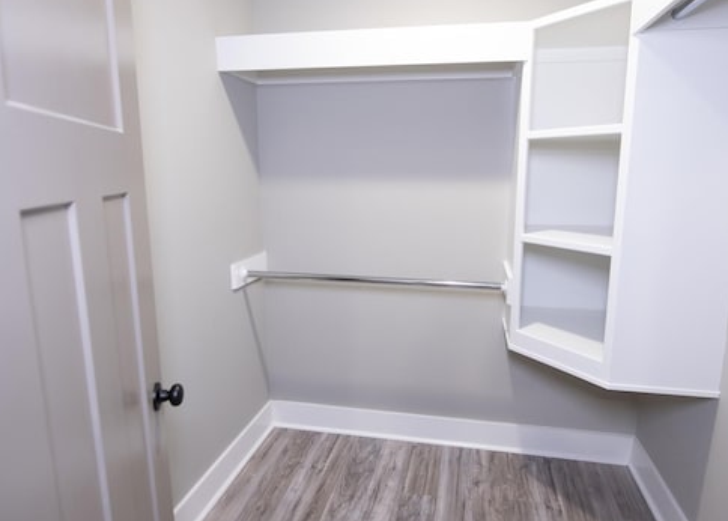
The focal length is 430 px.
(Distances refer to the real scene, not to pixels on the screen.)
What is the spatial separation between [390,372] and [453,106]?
1354 millimetres

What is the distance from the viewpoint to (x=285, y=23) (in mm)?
2049

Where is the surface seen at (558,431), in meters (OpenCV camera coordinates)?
(0.97, 0.84, 2.12)

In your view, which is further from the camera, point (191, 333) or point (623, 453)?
point (623, 453)

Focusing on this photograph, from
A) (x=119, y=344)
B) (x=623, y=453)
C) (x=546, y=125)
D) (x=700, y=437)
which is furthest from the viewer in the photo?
(x=623, y=453)

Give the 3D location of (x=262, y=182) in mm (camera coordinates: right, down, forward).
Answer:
(-511, -396, 2232)

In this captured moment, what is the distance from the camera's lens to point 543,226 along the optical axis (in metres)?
1.87

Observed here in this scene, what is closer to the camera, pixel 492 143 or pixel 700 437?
pixel 700 437

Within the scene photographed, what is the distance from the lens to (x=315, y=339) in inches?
91.7

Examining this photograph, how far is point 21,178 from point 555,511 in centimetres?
207

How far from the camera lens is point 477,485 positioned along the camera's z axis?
6.40 feet

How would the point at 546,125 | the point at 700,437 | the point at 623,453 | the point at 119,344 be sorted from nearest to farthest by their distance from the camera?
the point at 119,344
the point at 700,437
the point at 546,125
the point at 623,453

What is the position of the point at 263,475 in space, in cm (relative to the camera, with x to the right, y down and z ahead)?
(-46, 100, 207)

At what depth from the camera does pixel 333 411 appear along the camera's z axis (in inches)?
93.7

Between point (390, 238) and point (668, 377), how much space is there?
1.26m

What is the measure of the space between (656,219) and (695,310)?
319 mm

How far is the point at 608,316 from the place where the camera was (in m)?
1.42

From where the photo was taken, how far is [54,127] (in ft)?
2.34

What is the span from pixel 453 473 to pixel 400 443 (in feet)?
1.11

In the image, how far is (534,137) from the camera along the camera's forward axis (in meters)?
1.60

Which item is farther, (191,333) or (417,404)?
(417,404)

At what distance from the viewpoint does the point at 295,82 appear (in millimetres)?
2091

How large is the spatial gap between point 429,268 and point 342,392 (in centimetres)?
82
